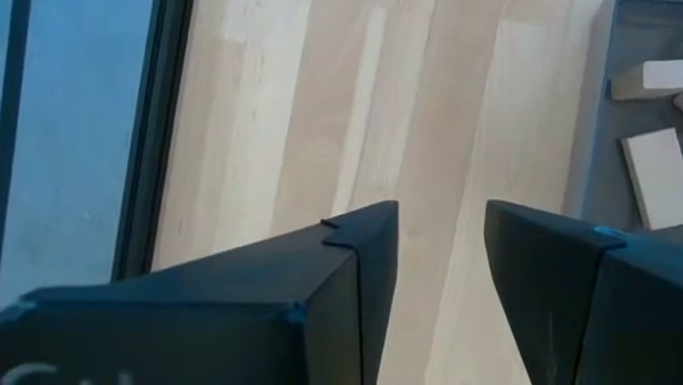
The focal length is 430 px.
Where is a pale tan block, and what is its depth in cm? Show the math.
Pixel: (653, 150)
Opposite edges: (647, 133), (672, 225)
Size in pixels = √((672 − 647)² + (225 − 133)²) = 95 px
Real size ≈ 6.1 cm
Distance from the camera = focal length × real size / size in pixels = 430 × 6.1 / 95 = 27.6 cm
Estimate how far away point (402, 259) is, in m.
0.319
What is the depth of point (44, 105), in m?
1.338
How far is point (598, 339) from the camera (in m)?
0.062
